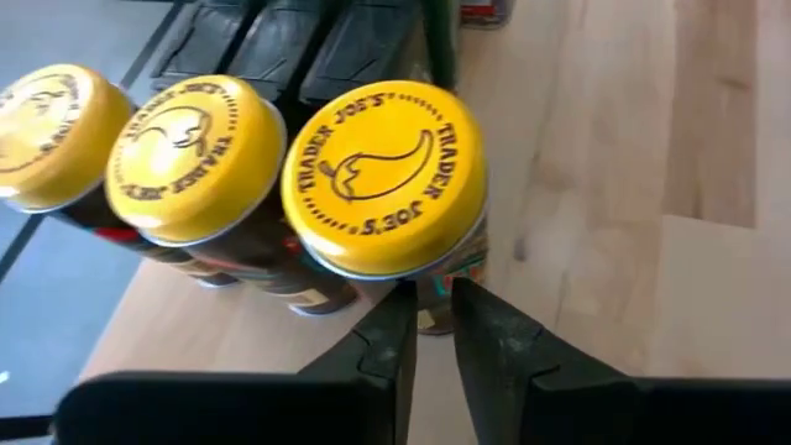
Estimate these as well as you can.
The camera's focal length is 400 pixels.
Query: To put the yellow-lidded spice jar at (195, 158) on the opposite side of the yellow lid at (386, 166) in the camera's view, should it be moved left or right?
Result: right
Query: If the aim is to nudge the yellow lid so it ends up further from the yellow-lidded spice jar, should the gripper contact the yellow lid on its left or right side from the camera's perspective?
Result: left
